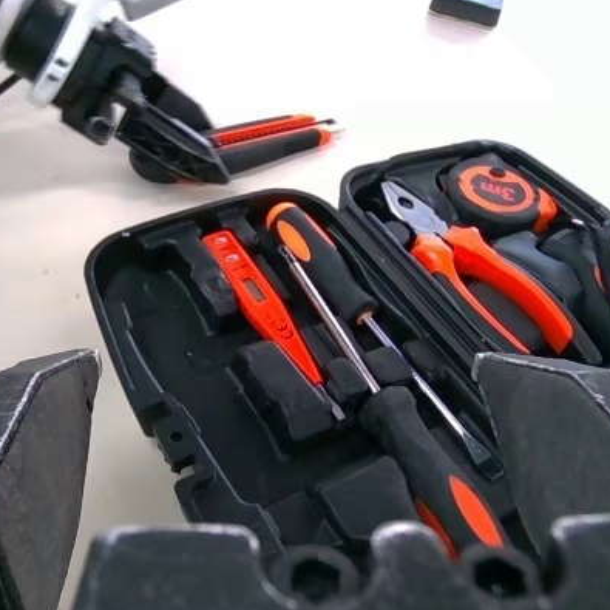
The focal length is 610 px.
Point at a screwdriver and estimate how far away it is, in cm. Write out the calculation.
Position in the image: (289, 220)
Opposite edges: (278, 206), (495, 477)
Size in pixels = √((495 − 278)² + (477 − 206)²) = 347 px
Actual size ≈ 17.0 cm
Distance = focal length × actual size / size in pixels = 610 × 17.0 / 347 = 29.9 cm
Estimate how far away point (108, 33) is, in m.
0.298
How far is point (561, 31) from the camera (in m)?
0.542
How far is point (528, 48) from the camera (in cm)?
51.5
